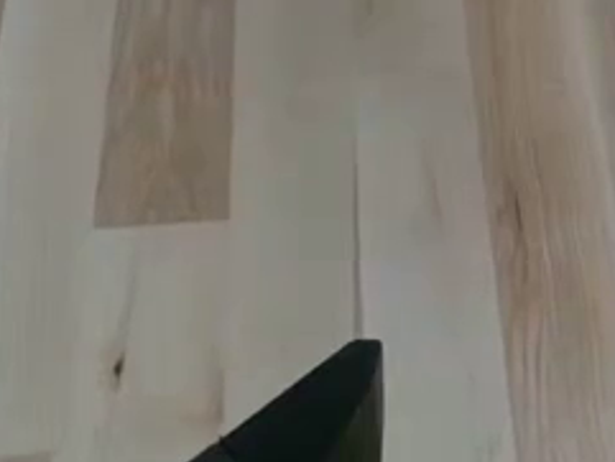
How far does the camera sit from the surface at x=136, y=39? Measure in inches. about 13.0 in
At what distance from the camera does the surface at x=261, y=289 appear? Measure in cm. about 27.8 cm
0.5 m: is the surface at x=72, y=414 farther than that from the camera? nope
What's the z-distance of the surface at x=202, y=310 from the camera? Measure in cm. about 27.8 cm
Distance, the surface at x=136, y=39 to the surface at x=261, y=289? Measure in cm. about 11.8 cm
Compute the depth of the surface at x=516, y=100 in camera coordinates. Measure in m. about 0.295 m
